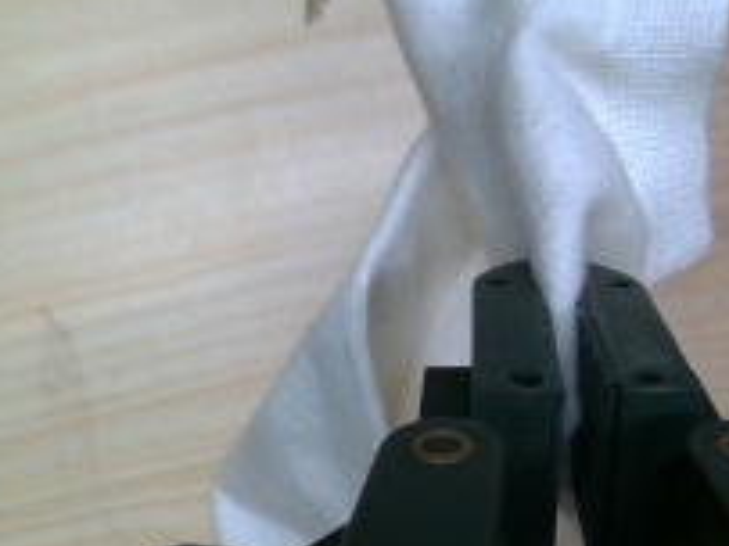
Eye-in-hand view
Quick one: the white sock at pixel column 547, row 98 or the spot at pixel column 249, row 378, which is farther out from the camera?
The more distant is the spot at pixel column 249, row 378.
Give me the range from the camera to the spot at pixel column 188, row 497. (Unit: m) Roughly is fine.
The spot at pixel column 188, row 497 sits about 0.19 metres away.
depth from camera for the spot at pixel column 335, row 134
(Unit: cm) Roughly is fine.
About 20 centimetres.
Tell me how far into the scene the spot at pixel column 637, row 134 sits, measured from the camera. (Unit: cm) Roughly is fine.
About 13 centimetres from the camera.
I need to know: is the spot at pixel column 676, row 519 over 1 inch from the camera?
Yes.
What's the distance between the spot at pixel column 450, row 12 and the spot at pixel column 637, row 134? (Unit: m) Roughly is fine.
It's about 0.04 metres.
